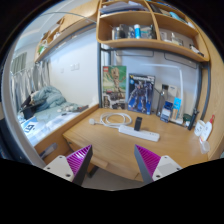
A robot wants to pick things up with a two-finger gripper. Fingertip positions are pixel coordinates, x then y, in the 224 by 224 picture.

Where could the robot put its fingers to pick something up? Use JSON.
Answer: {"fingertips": [[133, 123], [143, 124]]}

